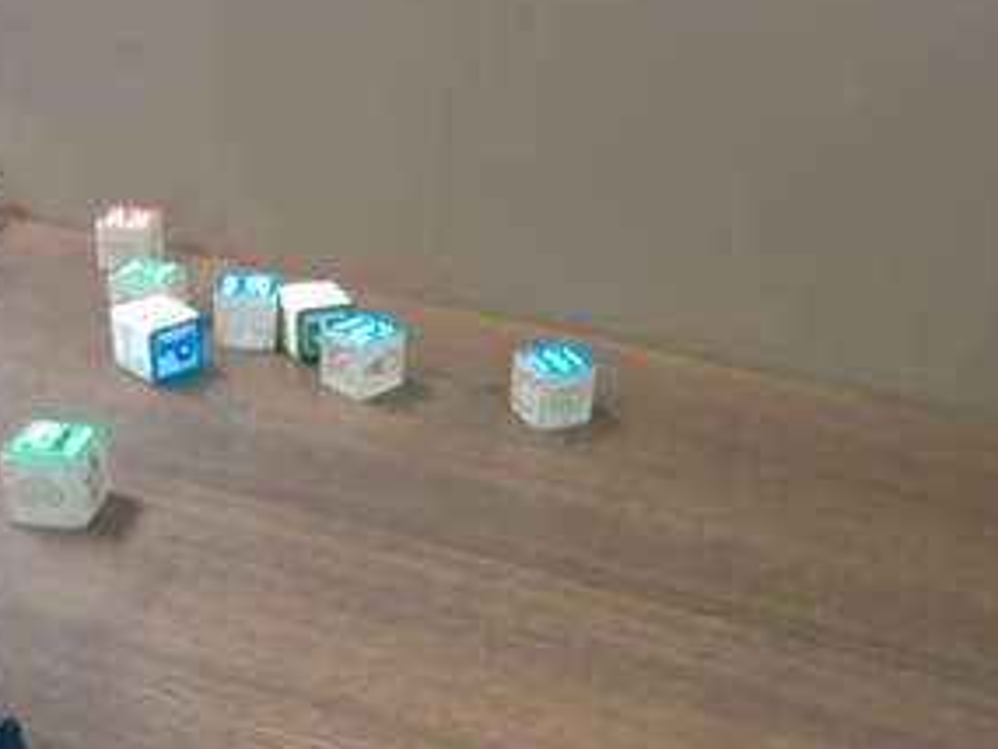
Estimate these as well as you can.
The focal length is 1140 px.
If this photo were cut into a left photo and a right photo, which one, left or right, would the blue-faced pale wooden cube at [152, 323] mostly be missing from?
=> right
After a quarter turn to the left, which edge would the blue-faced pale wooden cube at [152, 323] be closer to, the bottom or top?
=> bottom
